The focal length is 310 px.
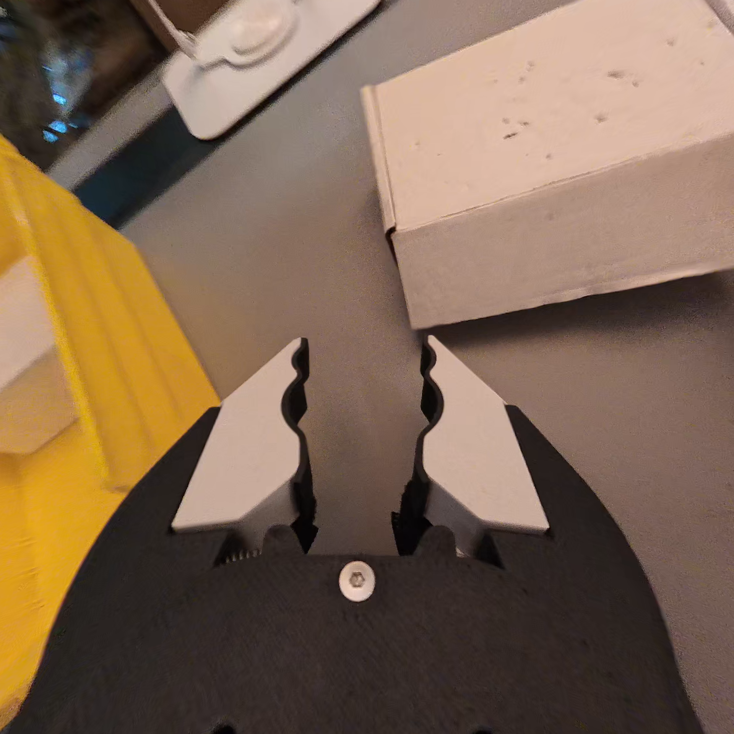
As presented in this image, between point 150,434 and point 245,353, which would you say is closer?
point 150,434

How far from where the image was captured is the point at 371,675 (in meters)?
0.041

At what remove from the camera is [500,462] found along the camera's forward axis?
0.074m

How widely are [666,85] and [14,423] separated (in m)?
0.421

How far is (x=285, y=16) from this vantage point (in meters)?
0.305

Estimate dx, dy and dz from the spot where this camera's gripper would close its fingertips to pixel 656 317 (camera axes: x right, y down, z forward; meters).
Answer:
(0.144, -0.010, 0.000)

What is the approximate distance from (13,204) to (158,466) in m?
0.200

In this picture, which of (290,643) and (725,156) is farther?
(725,156)

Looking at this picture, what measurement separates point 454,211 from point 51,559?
34.5cm

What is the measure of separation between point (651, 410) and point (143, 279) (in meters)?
0.343

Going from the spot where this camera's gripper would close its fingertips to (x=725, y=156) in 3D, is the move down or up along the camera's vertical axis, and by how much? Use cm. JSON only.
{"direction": "up", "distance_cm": 6.3}

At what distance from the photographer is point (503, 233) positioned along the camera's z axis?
13.6cm

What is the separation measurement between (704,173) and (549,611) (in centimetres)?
16.4

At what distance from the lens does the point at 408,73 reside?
170 millimetres

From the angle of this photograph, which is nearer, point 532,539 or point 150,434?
point 532,539

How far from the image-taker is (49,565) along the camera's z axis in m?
0.219

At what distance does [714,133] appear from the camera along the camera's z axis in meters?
0.112

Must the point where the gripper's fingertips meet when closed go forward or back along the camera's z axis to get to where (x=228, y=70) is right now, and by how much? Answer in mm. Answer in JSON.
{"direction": "forward", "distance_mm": 165}

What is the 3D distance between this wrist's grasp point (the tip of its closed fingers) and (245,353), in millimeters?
112

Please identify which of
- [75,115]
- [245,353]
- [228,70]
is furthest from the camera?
[75,115]

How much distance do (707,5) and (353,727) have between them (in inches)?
10.13

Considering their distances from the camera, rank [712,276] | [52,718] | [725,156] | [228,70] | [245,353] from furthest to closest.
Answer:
[228,70]
[245,353]
[712,276]
[725,156]
[52,718]

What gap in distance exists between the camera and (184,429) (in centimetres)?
15.1

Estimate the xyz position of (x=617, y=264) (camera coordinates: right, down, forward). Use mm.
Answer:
(108, -44, 133)

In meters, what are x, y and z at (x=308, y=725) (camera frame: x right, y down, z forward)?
(-0.007, 0.043, 0.037)

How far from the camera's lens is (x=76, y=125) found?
205.6cm

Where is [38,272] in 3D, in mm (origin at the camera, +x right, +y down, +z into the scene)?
(-150, -43, 141)
